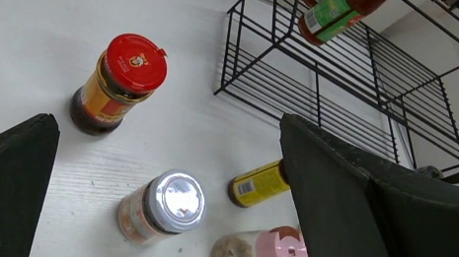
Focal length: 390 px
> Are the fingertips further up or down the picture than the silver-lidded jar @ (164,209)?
In the picture, the fingertips appear further up.
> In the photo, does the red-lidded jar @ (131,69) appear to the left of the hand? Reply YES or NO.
YES
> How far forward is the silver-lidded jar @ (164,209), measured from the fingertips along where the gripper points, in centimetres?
Looks like 5.3 cm.
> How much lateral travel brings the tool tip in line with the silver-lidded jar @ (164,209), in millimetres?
Just about 12 mm to the left.
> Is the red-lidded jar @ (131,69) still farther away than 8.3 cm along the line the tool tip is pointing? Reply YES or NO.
YES
